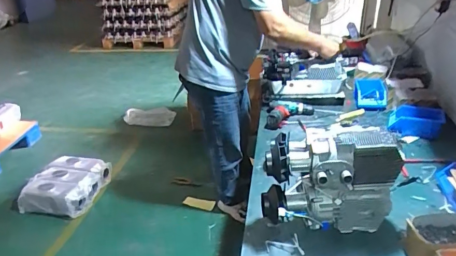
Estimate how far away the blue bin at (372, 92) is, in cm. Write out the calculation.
Opposite edges: (354, 94), (387, 94)
Actual span ≈ 15.0 cm
Apparent span = 387 − 354 = 33 px
Focal length ≈ 390 px
Distance = focal length × actual span ÷ apparent span = 390 × 15.0 ÷ 33 = 177.3 cm
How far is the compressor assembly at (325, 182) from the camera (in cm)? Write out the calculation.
Opposite edges: (262, 164), (404, 164)
Actual span ≈ 37.1 cm
Apparent span = 404 − 262 = 142 px
Distance = focal length × actual span ÷ apparent span = 390 × 37.1 ÷ 142 = 101.9 cm
